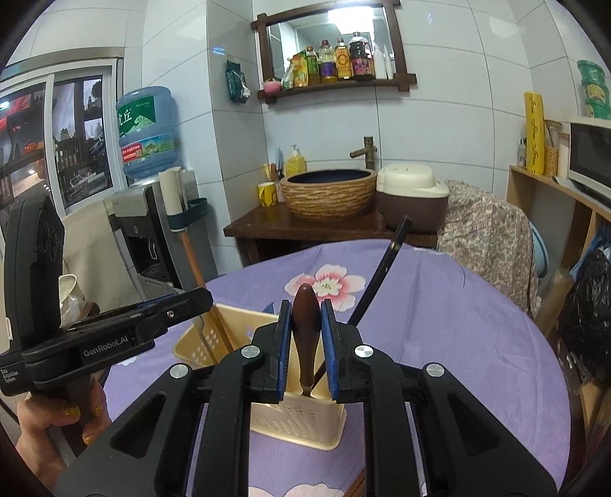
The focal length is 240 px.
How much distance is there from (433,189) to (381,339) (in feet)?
1.542

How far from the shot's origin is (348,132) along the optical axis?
1016 millimetres

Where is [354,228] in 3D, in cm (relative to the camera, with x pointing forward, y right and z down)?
(74.3, 15.6, -6.0)

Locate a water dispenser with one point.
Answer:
(152, 214)

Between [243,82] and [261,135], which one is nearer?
[243,82]

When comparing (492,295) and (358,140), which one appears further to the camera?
(358,140)

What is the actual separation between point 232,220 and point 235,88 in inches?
22.99

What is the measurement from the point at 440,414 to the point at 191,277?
1075mm

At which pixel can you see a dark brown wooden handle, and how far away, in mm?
[307, 317], 106 mm

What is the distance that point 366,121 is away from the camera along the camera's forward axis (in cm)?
96.5

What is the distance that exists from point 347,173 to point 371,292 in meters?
0.946

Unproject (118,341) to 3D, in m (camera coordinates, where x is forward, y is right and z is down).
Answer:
(0.076, -0.087, 0.044)

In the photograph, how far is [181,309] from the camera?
0.438 feet

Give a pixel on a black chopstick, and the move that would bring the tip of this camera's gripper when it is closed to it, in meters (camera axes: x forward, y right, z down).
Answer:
(375, 279), offset (0.030, 0.048, -0.014)

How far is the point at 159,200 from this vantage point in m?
0.753

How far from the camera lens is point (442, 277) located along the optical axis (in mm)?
433

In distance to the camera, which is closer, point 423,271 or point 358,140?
point 423,271

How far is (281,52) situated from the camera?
92.0cm

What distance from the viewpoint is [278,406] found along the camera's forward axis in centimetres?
14.4

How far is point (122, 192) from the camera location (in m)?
0.765

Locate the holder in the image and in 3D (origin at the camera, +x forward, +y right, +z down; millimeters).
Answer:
(297, 420), at (153, -7, 140)
